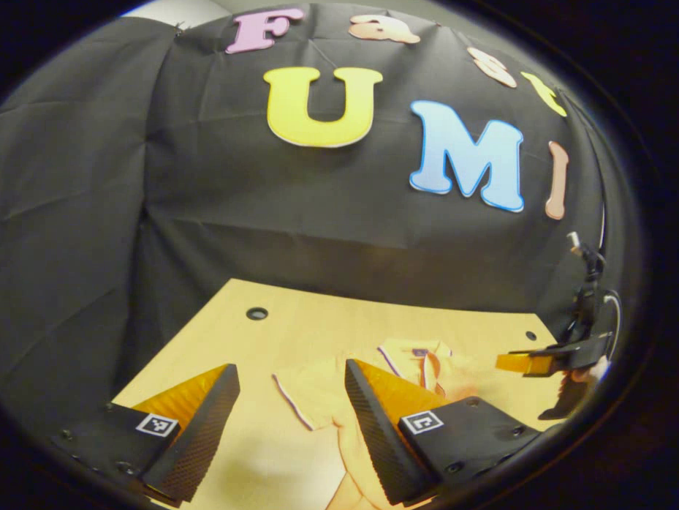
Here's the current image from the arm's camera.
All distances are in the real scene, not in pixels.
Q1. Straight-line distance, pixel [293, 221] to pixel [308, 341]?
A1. ~375 mm

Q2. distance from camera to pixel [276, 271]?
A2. ~689 mm

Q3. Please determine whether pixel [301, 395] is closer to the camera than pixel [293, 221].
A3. yes

